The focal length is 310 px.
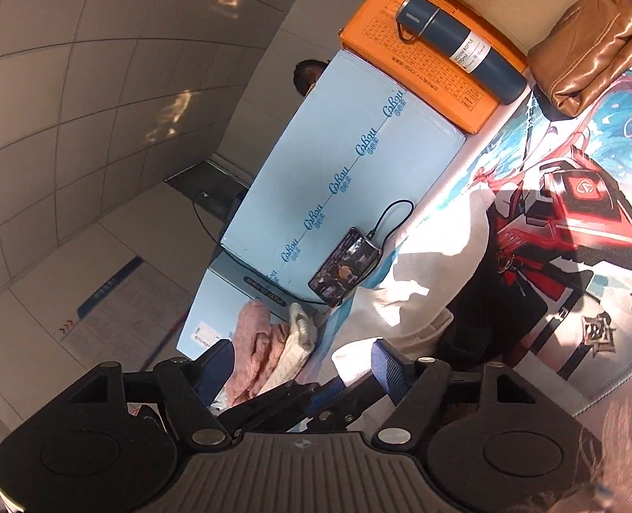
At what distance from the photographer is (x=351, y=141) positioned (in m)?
0.535

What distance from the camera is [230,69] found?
3.245 metres

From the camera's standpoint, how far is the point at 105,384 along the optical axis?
0.226 ft

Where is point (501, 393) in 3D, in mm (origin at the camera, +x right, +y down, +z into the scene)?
(55, 39, 74)

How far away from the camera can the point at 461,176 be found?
1.394 feet

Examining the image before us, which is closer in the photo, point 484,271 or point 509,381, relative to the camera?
point 509,381

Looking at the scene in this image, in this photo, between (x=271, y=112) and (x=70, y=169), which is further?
(x=271, y=112)

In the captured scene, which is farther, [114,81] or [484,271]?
[114,81]

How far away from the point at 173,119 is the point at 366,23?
3.217m

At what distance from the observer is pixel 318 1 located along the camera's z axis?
10.322ft

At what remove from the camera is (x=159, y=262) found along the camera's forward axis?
291.2cm

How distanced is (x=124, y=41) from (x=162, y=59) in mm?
577

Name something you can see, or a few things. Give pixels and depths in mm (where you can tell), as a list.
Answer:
- white garment [417, 284]
- phone [345, 267]: 606 mm

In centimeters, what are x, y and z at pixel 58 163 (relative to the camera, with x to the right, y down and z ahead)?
(-192.4, -73.3, 171.5)

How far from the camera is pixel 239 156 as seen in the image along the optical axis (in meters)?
4.470

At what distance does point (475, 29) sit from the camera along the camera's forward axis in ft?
1.242

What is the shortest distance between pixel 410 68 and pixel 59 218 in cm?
289.8

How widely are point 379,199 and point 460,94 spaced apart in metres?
0.248
